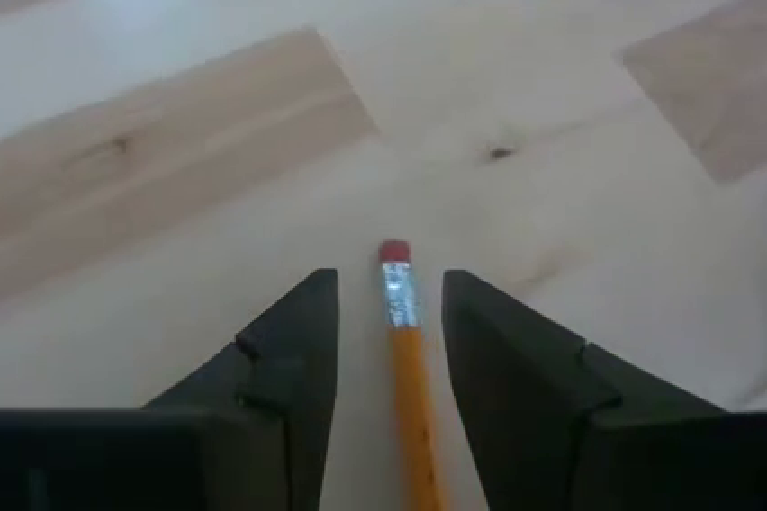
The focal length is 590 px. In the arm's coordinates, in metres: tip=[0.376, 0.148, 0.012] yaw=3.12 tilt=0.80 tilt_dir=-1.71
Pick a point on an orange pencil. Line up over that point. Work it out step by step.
Orange pencil: pixel (413, 394)
Going straight down, the gripper lands at: (372, 318)
Offset right in the picture ≈ 0.008 m
Offset up in the picture ≈ -0.017 m
Picture right, in the arm's axes = (cos(yaw), sin(yaw)) = (cos(3.12), sin(3.12)) = (-1.000, 0.022)
Picture up, in the arm's axes = (-sin(yaw), cos(yaw)) = (-0.022, -1.000)
Move = offset right × picture right + offset up × picture up = 0.008 × (-1.000, 0.022) + (-0.017) × (-0.022, -1.000) = (-0.008, 0.017) m
New position = tip + move = (0.376, 0.148) + (-0.008, 0.017) = (0.368, 0.165) m
Distance to move = √((-0.008)² + 0.017²) = 0.019 m
Already lined up (within 0.02 m)? 0.019 < 0.02, so yes
